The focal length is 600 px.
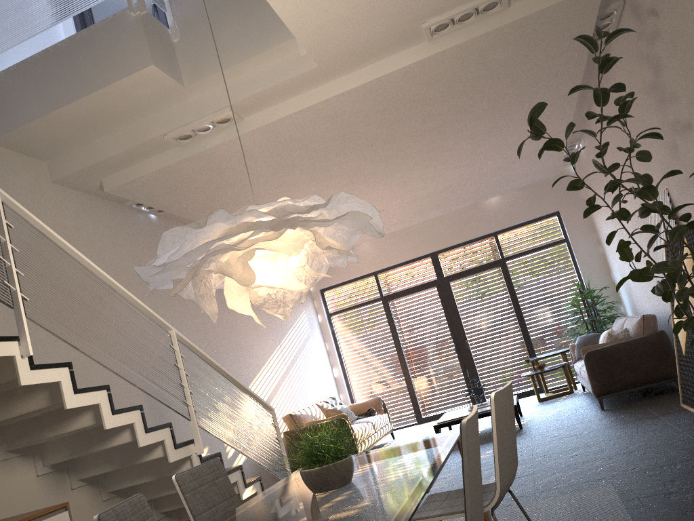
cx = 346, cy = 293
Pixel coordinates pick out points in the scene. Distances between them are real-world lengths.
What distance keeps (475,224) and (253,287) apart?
864 centimetres

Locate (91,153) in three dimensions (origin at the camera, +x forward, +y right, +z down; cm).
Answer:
(529, -226, -123)

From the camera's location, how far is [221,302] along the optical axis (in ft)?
25.6

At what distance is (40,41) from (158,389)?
388 cm

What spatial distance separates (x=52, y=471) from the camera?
4406 mm

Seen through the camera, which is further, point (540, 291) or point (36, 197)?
point (540, 291)

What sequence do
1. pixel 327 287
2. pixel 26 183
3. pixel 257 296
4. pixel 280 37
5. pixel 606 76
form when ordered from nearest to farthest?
pixel 257 296, pixel 280 37, pixel 26 183, pixel 606 76, pixel 327 287

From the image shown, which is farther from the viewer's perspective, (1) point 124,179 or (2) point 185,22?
(1) point 124,179

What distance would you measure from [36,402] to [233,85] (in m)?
2.86

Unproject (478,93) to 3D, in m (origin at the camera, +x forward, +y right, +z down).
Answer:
(5.81, 1.27, -1.93)

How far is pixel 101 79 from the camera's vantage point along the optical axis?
15.0 ft

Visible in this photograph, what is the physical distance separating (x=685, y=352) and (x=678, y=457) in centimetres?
174

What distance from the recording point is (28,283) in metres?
3.49

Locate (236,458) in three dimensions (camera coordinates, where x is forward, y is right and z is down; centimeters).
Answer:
(697, -129, 191)

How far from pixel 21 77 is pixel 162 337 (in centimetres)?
237

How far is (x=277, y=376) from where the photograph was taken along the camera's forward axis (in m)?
8.79

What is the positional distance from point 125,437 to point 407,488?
8.89 ft

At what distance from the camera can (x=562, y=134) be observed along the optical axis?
7876 mm

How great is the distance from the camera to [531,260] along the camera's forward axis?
34.6 ft

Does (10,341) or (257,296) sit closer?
(257,296)

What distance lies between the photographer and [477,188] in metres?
9.41

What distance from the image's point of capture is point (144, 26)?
4.49 meters

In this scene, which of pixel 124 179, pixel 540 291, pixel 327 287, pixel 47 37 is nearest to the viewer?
pixel 124 179
